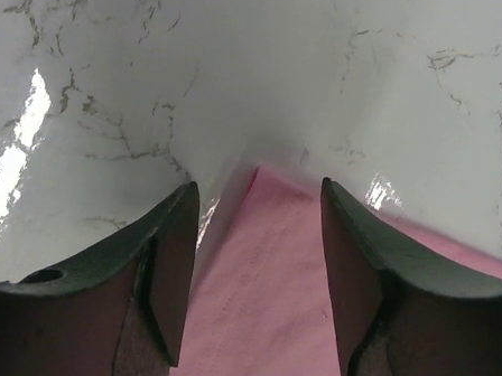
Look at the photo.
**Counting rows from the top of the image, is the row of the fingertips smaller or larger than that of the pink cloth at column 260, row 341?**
smaller

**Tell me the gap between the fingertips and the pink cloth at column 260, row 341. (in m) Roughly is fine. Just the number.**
0.08

